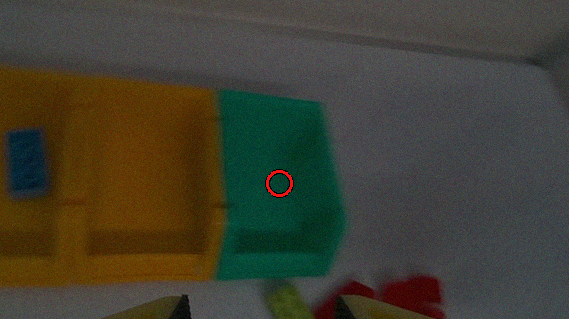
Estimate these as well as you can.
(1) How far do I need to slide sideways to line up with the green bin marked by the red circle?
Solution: 25 mm to the right
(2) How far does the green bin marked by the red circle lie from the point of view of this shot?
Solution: approximately 454 mm
